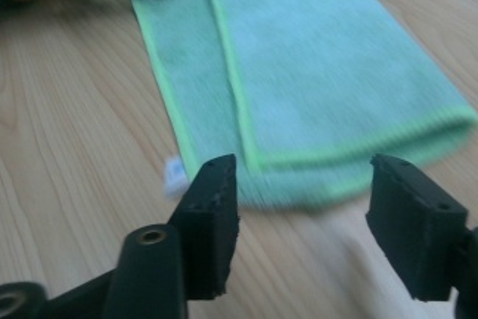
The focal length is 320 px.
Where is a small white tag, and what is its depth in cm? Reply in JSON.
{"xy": [173, 173], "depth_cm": 16.4}
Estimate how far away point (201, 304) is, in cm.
13.2
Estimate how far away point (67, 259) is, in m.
0.150
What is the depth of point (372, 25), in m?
0.199
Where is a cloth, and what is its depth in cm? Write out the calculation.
Location: (312, 73)
Opposite edges: (163, 95), (463, 95)
Size in the image = 463 - 163 = 300 px
Physical size: about 16.6 cm
Distance from the camera = focal length * physical size / size in the image = 320 * 16.6 / 300 = 17.7 cm
